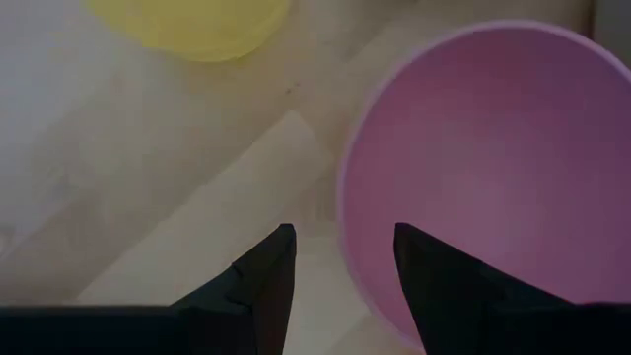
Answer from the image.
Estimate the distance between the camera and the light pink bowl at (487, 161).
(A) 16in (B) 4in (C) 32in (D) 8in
D
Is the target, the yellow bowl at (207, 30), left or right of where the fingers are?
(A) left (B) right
A
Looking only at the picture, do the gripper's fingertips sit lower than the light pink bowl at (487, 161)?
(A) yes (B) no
A
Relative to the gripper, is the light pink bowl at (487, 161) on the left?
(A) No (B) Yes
A
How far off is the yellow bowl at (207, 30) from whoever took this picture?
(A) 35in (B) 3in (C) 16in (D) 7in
D
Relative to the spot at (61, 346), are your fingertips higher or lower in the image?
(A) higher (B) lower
A
